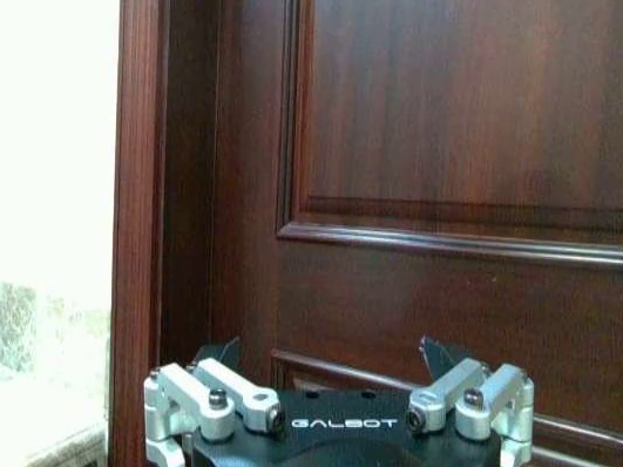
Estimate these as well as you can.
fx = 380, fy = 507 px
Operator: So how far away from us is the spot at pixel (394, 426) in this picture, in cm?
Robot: 12.2
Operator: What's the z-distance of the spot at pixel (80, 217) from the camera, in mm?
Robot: 563
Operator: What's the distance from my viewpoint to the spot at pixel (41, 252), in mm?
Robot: 605
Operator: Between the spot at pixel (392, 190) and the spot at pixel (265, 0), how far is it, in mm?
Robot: 273
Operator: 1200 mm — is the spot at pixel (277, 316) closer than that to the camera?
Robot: Yes.
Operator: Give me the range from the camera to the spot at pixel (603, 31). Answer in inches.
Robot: 14.2
